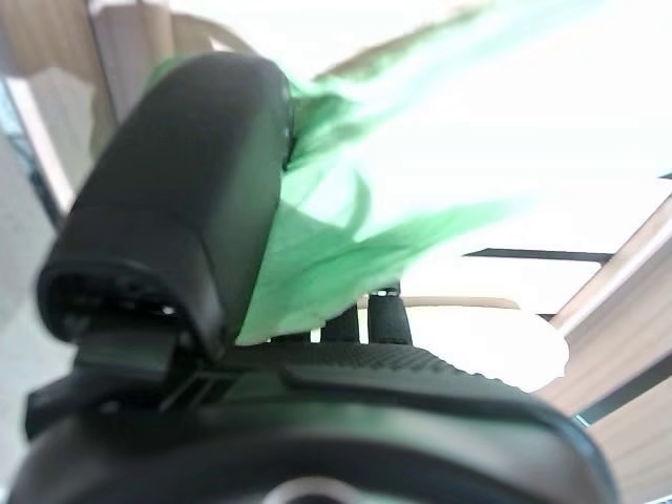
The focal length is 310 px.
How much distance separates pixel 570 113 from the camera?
0.503 feet

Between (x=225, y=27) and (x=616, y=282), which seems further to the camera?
(x=616, y=282)

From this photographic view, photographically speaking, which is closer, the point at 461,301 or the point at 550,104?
the point at 550,104

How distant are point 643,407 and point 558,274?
0.379 feet

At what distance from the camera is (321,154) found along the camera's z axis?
143mm

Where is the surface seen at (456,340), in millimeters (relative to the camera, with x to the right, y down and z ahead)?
(115, 68, 245)

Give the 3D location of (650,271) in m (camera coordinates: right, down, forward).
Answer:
(0.245, 0.013, 0.221)

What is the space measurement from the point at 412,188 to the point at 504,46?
0.070m

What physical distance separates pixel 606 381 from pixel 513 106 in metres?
0.253

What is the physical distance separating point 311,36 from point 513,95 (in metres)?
0.098

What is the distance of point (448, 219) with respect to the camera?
17.2cm

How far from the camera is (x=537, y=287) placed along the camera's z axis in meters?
0.252

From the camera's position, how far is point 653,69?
137 mm

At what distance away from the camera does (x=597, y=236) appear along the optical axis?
21.9 centimetres

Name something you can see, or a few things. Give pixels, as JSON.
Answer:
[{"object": "leaves", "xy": [316, 264]}]

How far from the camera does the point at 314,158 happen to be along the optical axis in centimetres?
14.3

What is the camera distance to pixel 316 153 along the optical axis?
0.143 m
